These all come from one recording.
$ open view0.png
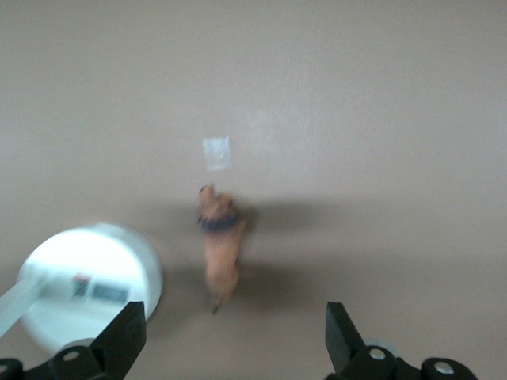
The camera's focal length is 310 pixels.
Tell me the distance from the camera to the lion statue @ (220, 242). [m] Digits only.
0.241
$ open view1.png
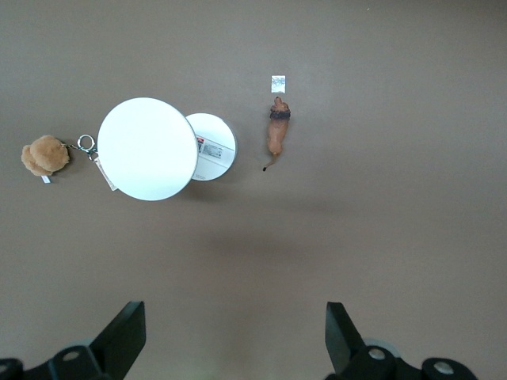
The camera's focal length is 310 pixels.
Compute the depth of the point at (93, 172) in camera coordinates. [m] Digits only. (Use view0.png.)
0.297
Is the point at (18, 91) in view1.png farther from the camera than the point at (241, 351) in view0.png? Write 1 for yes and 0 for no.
1
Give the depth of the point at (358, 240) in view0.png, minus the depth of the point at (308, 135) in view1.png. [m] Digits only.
-0.258
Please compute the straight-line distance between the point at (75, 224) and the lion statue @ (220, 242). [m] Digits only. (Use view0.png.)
0.162
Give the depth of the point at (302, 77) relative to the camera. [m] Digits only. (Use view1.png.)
0.536
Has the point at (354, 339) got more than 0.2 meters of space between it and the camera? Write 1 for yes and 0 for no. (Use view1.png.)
0
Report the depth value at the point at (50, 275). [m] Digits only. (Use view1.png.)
0.623
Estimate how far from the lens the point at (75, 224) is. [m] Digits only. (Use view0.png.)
0.302
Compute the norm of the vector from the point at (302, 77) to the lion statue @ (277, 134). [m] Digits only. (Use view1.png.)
0.118
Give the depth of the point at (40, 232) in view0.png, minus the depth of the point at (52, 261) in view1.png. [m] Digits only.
-0.313
